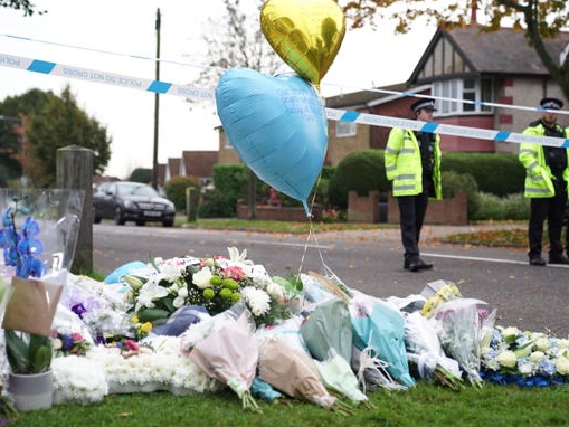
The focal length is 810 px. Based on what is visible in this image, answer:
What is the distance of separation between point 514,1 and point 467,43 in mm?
23359

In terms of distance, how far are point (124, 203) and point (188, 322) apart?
2293 centimetres

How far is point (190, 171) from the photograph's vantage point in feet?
238

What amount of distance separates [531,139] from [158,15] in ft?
97.1

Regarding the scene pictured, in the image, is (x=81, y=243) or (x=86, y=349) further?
(x=81, y=243)

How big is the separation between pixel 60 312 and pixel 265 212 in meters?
25.7

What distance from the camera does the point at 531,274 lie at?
30.5 ft

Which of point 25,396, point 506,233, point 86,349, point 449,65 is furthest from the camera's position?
point 449,65

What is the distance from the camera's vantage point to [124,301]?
4969 millimetres

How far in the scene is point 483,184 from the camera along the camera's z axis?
29.0 m

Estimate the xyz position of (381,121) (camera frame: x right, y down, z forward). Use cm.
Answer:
(105, -99, 871)

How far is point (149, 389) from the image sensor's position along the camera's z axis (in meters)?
3.87

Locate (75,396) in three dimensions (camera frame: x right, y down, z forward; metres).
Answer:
(-0.92, 0.80, 3.60)

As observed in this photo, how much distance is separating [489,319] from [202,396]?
5.68 ft

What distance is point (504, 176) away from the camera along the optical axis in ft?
96.6

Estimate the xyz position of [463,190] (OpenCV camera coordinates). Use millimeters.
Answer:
(5425, -695, 24481)

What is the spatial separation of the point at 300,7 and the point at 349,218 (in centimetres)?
2196

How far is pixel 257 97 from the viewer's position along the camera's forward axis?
4684 mm

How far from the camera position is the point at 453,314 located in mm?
4456

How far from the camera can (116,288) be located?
213 inches

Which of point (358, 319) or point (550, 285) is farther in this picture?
point (550, 285)

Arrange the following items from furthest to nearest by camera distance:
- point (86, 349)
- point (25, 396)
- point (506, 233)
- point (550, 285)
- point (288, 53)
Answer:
point (506, 233)
point (550, 285)
point (288, 53)
point (86, 349)
point (25, 396)

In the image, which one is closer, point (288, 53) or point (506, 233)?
point (288, 53)
